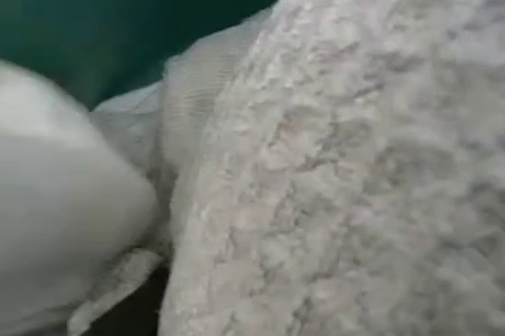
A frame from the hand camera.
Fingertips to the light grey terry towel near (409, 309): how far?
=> About 2.7 in
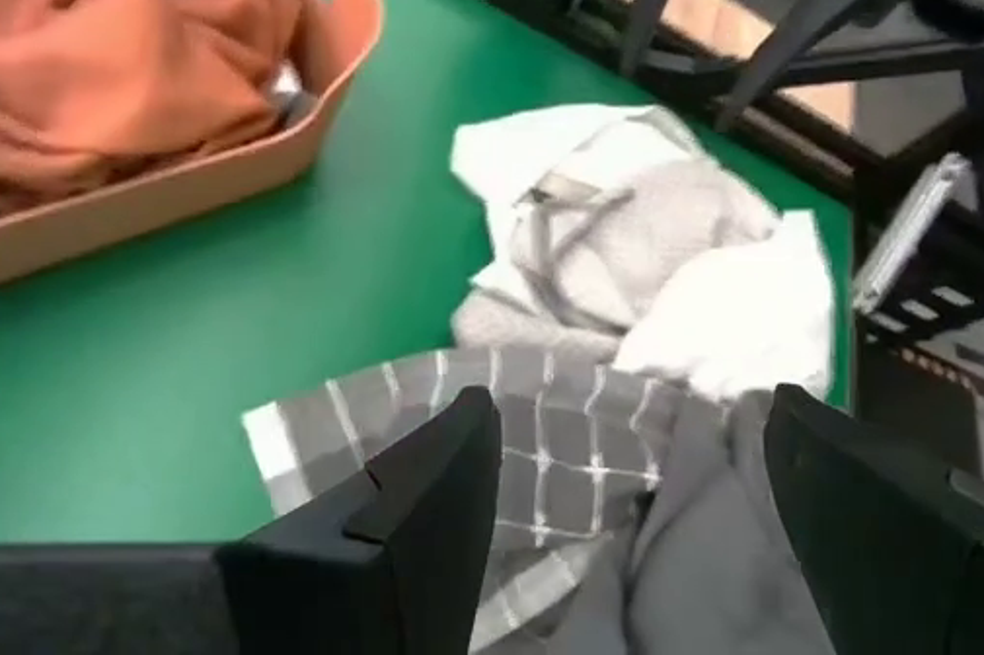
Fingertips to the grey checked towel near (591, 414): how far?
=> About 9.5 in
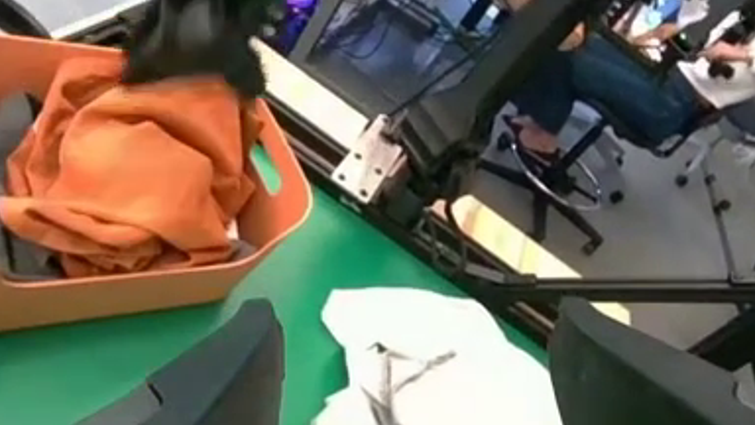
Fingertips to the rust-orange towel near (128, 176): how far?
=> About 14.3 in
